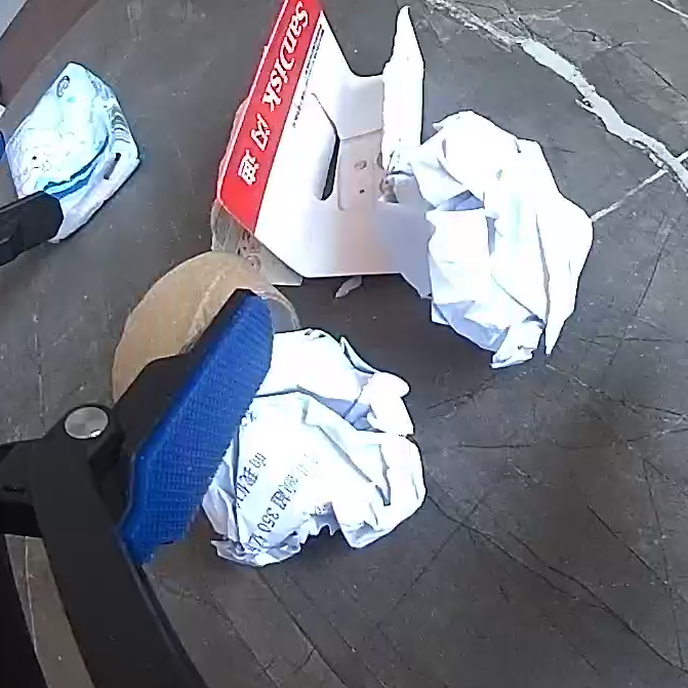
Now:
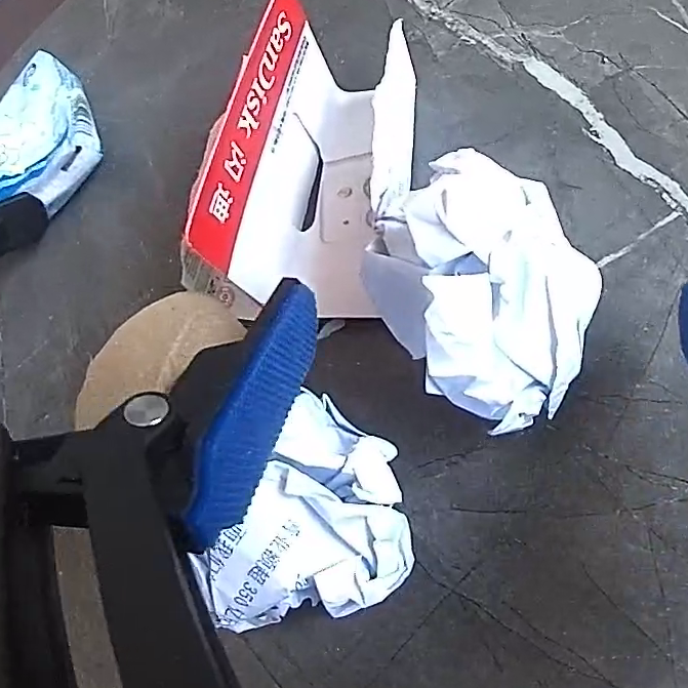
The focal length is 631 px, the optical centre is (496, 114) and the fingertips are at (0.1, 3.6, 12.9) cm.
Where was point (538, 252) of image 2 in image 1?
[529, 192]
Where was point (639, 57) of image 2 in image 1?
[626, 35]
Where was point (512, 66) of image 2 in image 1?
[511, 47]
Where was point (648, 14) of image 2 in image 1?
out of view
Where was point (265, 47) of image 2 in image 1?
[284, 32]
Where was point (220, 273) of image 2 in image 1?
[248, 232]
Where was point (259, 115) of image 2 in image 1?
[281, 92]
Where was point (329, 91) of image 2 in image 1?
[344, 76]
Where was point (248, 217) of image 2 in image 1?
[273, 183]
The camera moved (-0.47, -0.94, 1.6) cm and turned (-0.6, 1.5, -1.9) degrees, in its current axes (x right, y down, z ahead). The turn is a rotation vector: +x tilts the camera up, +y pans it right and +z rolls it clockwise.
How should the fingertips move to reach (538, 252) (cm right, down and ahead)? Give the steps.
Same point in image 1: (529, 192)
Lens distortion: small
Without the rotation = (529, 192) rotated by (0.6, -1.5, 1.9) degrees = (510, 186)
Parallax in y = 186 − 252 = -66 px
Pixels from centre = 186 − 114 = 72 px
Depth = (focal length × move down − pixels from centre × move ahead) ÷ parallax = (631 × (-0.94) − 72 × 1.6) ÷ (-66) = (-593.14 − 115.2) ÷ (-66) = -708.34 ÷ (-66) = 10.7 cm
Right of the camera = (x − centre x) × depth ÷ focal length = (538 − 496) × 10.7 ÷ 631 = 0.7 cm
Down from the camera = (y − centre y) × depth ÷ focal length = (252 − 114) × 10.7 ÷ 631 = 2.3 cm
From the fingertips = (right, down, depth) − fingertips = (0.7, 2.3, 10.7) − (0.1, 3.6, 12.9) = (0.6, -1.3, -2.2) cm
Would closing now pinch that exact spot? maybe
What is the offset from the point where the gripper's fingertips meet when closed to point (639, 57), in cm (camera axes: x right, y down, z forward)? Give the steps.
Same point in image 1: (626, 35)
Lens distortion: small
Without the rotation = (626, 35) rotated by (0.6, -1.5, 1.9) degrees = (612, 33)
Parallax in x = 612 − 639 = -27 px
Pixels from centre = 612 − 496 = 116 px
Depth = (focal length × move right − pixels from centre × move ahead) ÷ parallax = (631 × (-0.47) − 116 × 1.6) ÷ (-27) = (-296.57 − 185.6) ÷ (-27) = -482.17 ÷ (-27) = 17.9 cm
Right of the camera = (x − centre x) × depth ÷ focal length = (639 − 496) × 17.9 ÷ 631 = 4.1 cm
Down from the camera = (y − centre y) × depth ÷ focal length = (57 − 114) × 17.9 ÷ 631 = -1.6 cm
From the fingertips = (right, down, depth) − fingertips = (4.1, -1.6, 17.9) − (0.1, 3.6, 12.9) = (4.0, -5.2, 5.0) cm
Would closing now pinch that exact spot? no
